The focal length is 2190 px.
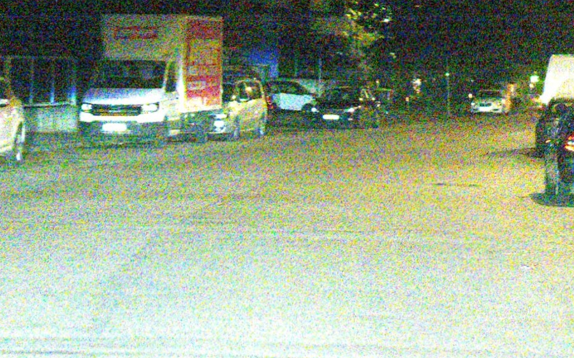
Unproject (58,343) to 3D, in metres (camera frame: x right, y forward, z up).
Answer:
(-1.37, 13.07, -0.98)

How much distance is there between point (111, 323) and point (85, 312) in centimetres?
64

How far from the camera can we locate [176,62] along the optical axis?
52.2 m

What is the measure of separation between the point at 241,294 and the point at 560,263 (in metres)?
5.09

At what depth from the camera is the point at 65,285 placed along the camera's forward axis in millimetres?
16825

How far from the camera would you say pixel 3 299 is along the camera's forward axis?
15.6 m

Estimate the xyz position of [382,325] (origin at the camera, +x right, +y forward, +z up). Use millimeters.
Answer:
(629, 14501, -960)

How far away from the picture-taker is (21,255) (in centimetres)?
1966

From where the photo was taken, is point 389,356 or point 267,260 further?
point 267,260

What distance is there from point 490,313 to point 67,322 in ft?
10.8

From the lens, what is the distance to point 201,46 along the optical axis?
53200 millimetres

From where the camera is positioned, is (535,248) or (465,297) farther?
(535,248)

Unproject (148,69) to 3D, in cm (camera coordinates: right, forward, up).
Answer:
(-337, 5333, 266)

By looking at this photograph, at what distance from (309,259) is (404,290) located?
2.86 m

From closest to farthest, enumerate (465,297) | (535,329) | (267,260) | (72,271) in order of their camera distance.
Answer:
(535,329), (465,297), (72,271), (267,260)

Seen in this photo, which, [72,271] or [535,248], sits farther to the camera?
[535,248]

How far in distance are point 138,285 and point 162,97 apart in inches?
1355

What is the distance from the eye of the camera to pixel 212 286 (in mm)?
16965

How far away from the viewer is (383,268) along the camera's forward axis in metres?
19.2

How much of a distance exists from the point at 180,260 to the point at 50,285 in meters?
2.57

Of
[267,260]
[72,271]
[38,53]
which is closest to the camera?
[72,271]

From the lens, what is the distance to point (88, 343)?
13.1m

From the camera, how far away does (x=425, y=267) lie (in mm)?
19469
